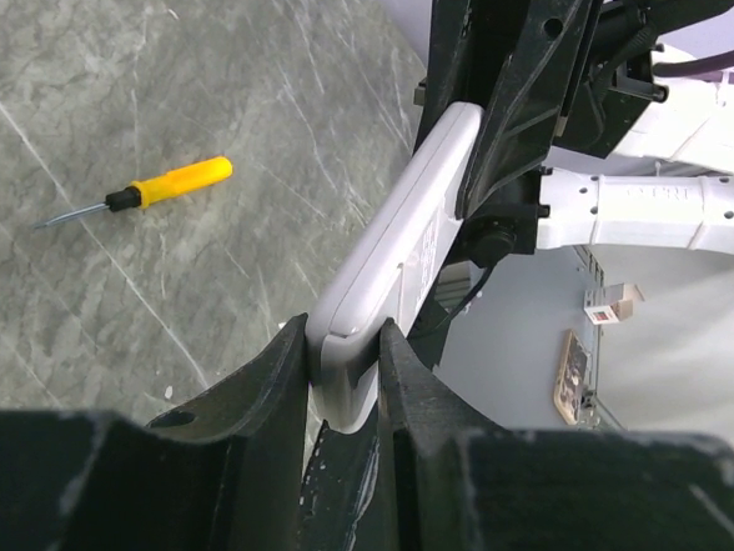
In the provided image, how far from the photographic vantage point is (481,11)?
0.213 meters

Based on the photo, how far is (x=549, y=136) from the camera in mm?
224

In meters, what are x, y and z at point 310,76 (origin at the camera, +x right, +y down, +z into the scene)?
(-0.056, -0.196, 0.481)

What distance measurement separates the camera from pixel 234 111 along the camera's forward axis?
0.408 meters

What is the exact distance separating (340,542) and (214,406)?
1.234 feet

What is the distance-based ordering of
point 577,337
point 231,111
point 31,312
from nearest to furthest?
1. point 31,312
2. point 231,111
3. point 577,337

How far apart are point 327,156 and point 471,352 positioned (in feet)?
0.959

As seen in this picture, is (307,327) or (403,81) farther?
(403,81)

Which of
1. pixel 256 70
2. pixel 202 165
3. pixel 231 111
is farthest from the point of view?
pixel 256 70

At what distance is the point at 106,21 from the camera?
342mm

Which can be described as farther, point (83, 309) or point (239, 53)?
point (239, 53)

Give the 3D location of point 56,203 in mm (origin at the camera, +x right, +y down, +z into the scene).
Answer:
(-191, -45, 298)

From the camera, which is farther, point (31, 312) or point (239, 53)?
point (239, 53)

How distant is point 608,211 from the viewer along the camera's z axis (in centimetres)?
42.0

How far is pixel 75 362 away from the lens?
29.0cm

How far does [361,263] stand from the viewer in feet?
0.444

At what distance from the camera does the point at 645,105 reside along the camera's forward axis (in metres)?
0.301

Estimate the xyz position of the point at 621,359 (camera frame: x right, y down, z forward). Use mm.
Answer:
(645, 212, 1233)

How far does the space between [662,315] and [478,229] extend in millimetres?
865

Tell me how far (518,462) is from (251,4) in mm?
499

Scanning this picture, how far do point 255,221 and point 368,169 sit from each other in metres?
0.166

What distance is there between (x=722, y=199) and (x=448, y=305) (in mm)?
283

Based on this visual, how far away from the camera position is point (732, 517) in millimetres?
31
